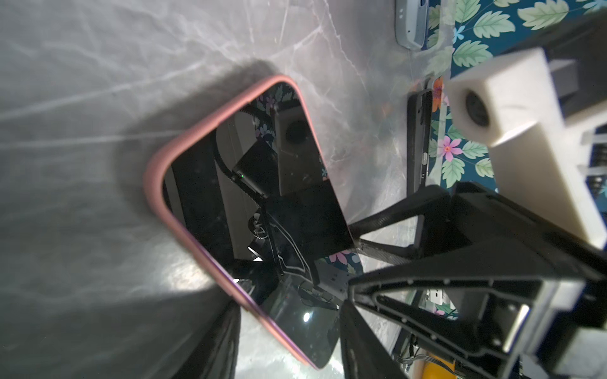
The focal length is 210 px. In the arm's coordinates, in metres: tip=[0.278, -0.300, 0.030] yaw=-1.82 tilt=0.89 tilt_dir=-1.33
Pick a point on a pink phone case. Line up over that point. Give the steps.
Pink phone case: at (154, 183)
Spot straight below the gripper: (273, 304)
Offset right in the picture ≈ -0.046 m
Offset up in the picture ≈ 0.056 m
Picture right, in the arm's axes = (cos(yaw), sin(yaw)) = (cos(-1.82), sin(-1.82)) = (-0.247, -0.969)
Picture up, in the arm's axes = (-sin(yaw), cos(yaw)) = (0.969, -0.247)
Move = offset right * picture right + offset up * picture up = -0.046 * (-0.247, -0.969) + 0.056 * (0.969, -0.247) = (0.066, 0.031) m
Target = tip + move = (0.278, -0.300) + (0.066, 0.031) = (0.344, -0.269) m
Distance to move = sqrt(0.066^2 + 0.031^2) = 0.073 m
Already lined up (within 0.02 m)? 0.073 >= 0.02, so no
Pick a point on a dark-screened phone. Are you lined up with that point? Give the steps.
Dark-screened phone: at (203, 196)
Spot straight below the gripper: (273, 304)
Offset right in the picture ≈ -0.031 m
Offset up in the picture ≈ 0.051 m
Picture right, in the arm's axes = (cos(yaw), sin(yaw)) = (cos(-1.82), sin(-1.82)) = (-0.247, -0.969)
Picture up, in the arm's axes = (-sin(yaw), cos(yaw)) = (0.969, -0.247)
Move = offset right * picture right + offset up * picture up = -0.031 * (-0.247, -0.969) + 0.051 * (0.969, -0.247) = (0.057, 0.017) m
Target = tip + move = (0.278, -0.300) + (0.057, 0.017) = (0.335, -0.283) m
Distance to move = sqrt(0.057^2 + 0.017^2) = 0.059 m
Lined up (within 0.02 m)? 0.059 >= 0.02, so no
